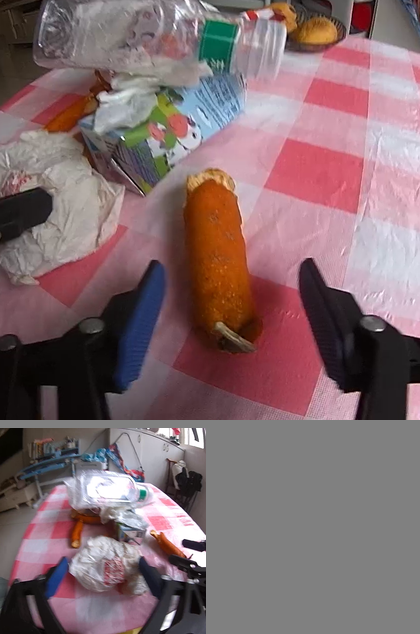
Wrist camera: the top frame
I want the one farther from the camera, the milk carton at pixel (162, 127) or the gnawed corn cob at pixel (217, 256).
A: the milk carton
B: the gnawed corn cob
A
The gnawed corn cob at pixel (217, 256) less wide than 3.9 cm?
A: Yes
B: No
A
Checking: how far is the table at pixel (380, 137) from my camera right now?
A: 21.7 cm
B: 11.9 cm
A
